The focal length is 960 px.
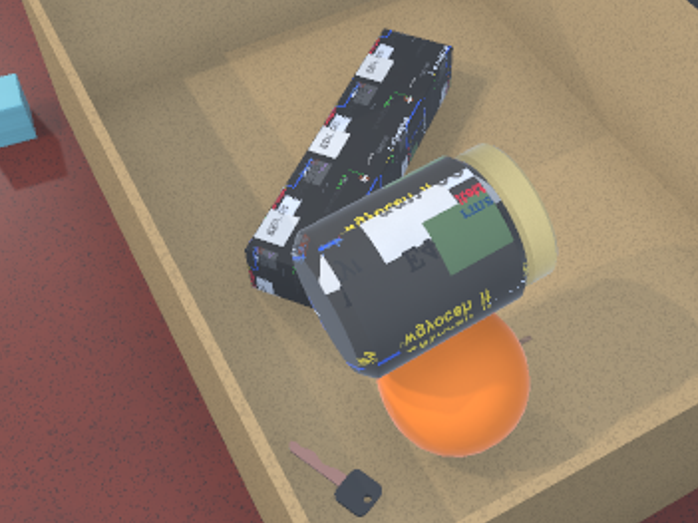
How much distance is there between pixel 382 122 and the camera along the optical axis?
55.5 cm

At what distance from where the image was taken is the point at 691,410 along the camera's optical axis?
35.4 centimetres

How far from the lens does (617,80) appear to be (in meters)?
0.564

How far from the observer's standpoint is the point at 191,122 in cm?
61.0

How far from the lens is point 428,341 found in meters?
0.388

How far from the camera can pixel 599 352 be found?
50.0 centimetres

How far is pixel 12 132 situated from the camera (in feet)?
1.966

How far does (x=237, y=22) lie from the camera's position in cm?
63.5

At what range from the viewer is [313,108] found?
2.015 feet

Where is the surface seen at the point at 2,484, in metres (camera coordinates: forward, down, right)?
(0.472, 0.107, -0.167)
